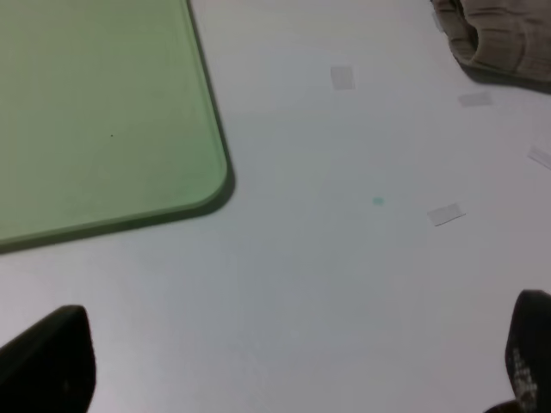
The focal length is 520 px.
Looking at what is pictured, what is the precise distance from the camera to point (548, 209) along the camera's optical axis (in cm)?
40.2

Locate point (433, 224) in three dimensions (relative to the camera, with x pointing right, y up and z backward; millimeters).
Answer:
(117, -15, -388)

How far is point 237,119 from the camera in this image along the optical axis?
1.404ft

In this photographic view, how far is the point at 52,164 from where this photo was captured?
15.18 inches

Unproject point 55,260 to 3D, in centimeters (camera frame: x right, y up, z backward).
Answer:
(-14.8, -3.8, -35.6)

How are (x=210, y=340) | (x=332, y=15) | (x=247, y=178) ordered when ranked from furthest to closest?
1. (x=332, y=15)
2. (x=247, y=178)
3. (x=210, y=340)

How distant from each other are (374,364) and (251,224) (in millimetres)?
126

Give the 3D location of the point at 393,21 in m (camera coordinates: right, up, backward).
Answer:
(0.111, 0.171, -0.497)

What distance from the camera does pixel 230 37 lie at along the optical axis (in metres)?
0.475

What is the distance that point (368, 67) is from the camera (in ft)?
1.526

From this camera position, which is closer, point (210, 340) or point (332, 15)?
point (210, 340)

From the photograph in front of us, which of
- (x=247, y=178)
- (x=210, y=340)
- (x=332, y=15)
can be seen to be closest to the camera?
(x=210, y=340)

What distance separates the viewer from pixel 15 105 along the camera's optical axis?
408mm

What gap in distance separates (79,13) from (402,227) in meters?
0.330

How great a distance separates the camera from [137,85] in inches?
16.90

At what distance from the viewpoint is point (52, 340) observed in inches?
3.53

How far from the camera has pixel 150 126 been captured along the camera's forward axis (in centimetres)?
41.0

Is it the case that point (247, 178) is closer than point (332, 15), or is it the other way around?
point (247, 178)

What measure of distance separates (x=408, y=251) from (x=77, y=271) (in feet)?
0.752

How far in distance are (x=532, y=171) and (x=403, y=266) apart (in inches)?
5.60

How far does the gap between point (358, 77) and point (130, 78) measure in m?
0.194

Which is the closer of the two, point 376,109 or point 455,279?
point 455,279

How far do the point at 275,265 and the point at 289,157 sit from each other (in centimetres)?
9.4
